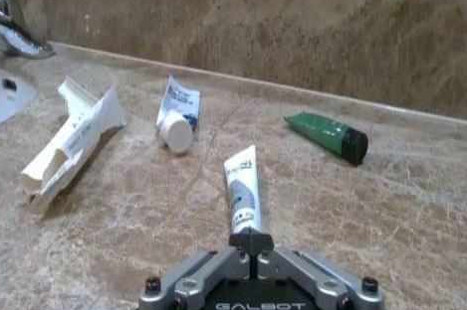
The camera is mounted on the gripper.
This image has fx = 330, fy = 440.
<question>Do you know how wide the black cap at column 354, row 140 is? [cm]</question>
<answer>about 2.6 centimetres</answer>
